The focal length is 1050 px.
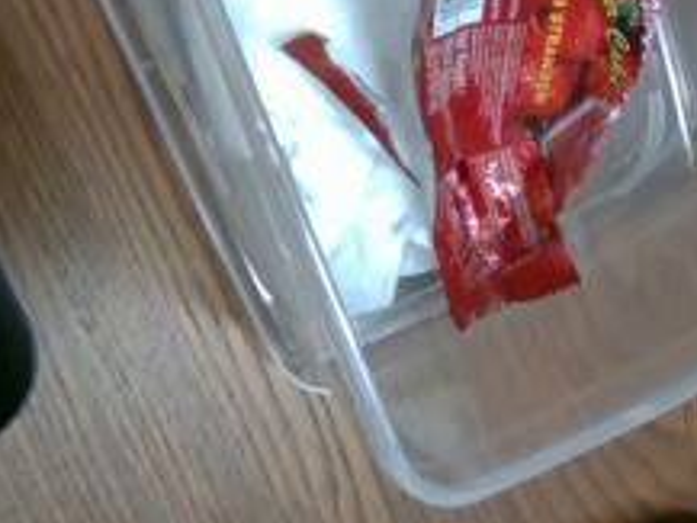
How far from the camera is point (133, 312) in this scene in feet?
1.046

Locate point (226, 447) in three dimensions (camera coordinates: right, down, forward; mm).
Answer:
(-40, 61, 335)

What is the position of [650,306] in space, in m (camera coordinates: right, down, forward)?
(0.103, 0.016, 0.355)

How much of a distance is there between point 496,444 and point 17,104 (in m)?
0.164

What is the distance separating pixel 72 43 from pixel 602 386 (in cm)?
17.6

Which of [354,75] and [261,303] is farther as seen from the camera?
[261,303]

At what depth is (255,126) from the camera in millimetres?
222

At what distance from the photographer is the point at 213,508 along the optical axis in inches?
13.22

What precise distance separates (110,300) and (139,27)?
0.080 meters

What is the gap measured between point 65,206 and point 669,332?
6.93 inches

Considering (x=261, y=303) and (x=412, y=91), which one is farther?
(x=261, y=303)

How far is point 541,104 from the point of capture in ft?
1.034

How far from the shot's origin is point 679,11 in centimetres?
36.6

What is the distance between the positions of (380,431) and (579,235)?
0.154 meters

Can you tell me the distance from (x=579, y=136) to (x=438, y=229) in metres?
0.050

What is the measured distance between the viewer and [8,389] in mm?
301

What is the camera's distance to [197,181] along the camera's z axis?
32.1cm

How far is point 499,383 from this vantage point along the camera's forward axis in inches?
12.81

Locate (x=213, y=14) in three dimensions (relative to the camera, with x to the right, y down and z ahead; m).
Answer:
(-0.028, -0.050, 0.221)

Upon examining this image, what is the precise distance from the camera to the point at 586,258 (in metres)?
0.370
